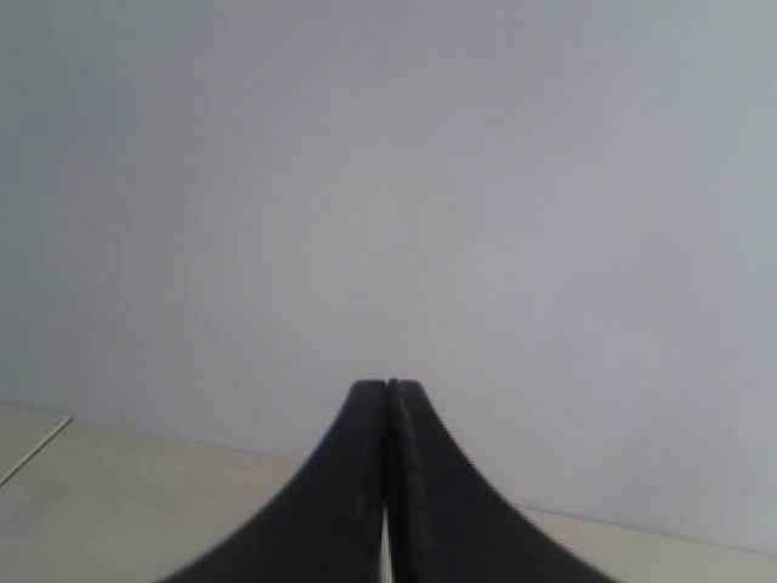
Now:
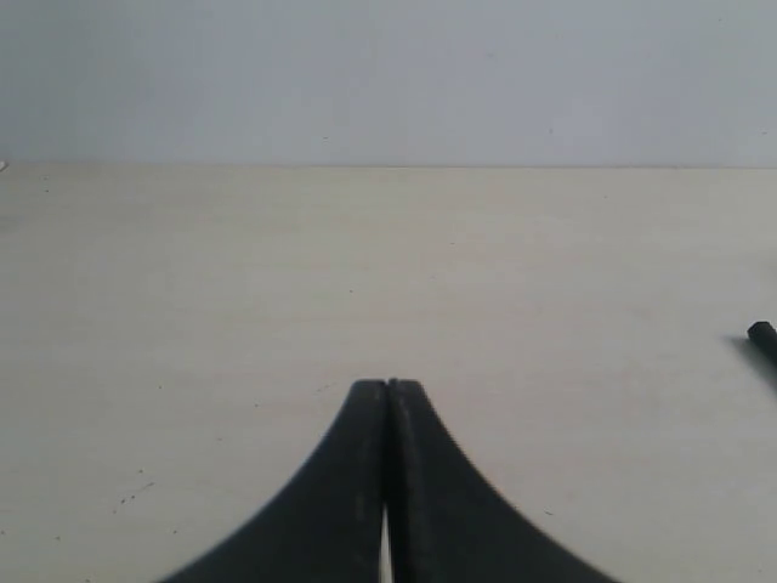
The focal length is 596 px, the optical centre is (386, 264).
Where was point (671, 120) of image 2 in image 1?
[645, 492]
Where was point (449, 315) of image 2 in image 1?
out of view
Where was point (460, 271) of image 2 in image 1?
out of view
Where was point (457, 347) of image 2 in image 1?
out of view
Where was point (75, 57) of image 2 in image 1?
[169, 356]
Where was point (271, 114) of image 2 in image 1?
[309, 423]
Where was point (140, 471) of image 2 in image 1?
out of view
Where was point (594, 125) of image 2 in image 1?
[578, 483]
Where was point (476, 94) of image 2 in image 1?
[480, 439]
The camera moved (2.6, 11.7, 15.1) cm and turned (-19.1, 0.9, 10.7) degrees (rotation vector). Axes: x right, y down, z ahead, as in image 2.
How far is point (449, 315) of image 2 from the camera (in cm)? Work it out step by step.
In image 1: out of view, so can't triangulate
Depth ≈ 44.5 cm
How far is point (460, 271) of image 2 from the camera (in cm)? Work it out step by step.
In image 1: out of view, so can't triangulate
Depth ≈ 49.4 cm
